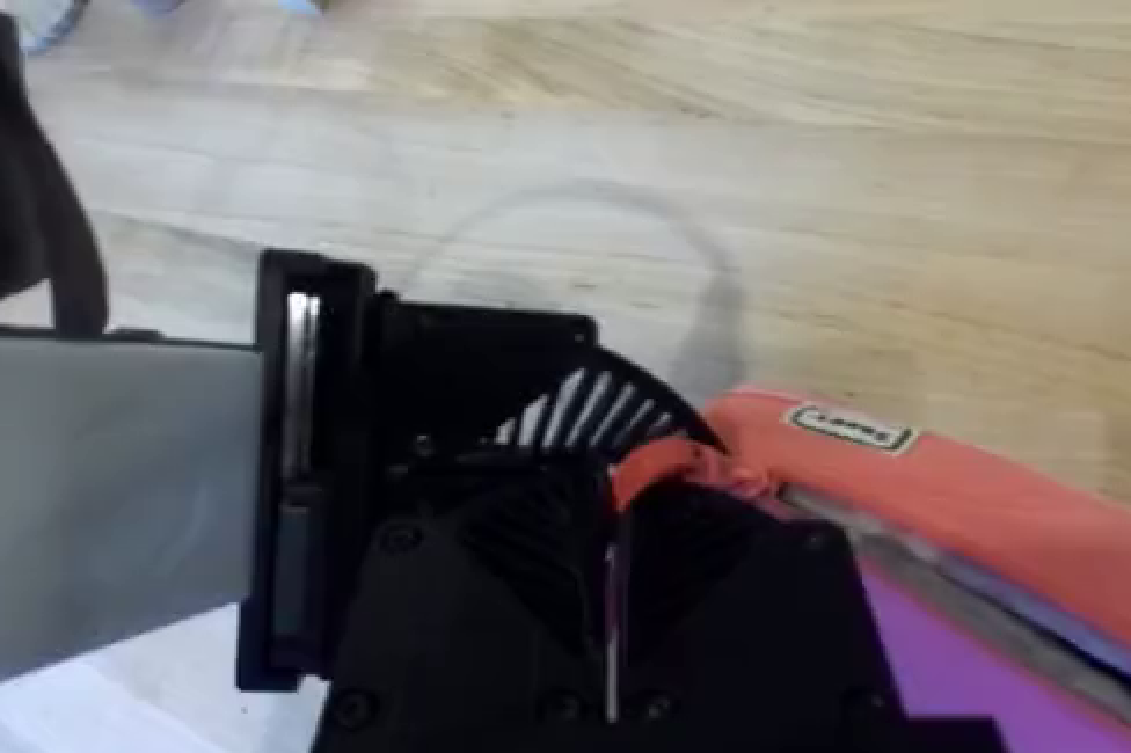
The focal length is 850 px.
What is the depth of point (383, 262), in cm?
40.5
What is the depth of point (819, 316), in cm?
31.2
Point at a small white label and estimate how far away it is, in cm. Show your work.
Position in the image: (842, 425)
Opposite edges: (788, 410), (909, 443)
Size in the image = √((909 - 788)² + (443 - 410)²) = 125 px
True size ≈ 3.4 cm
Depth = focal length × true size / size in the image = 850 × 3.4 / 125 = 23.1 cm
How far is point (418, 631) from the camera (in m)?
0.126
